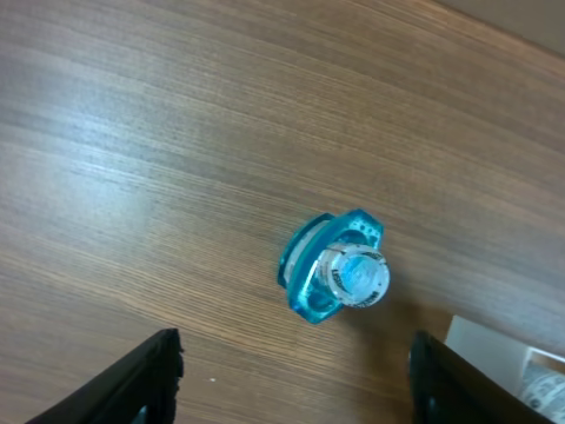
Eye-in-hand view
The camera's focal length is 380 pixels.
The distance between the lens and the spot at (x=80, y=349) is thirty-four centimetres.
Relative to the camera, the spot at (x=117, y=225) sits at a depth of thirty-five centimetres.
Relative to the camera, the spot at (x=563, y=35) sits at a depth of thirty-eight centimetres.
Measured from the camera, the spot at (x=410, y=304) is thirty-seven centimetres away.
distance from the spot at (x=80, y=349) to the spot at (x=563, y=35) is roughly fifty-six centimetres
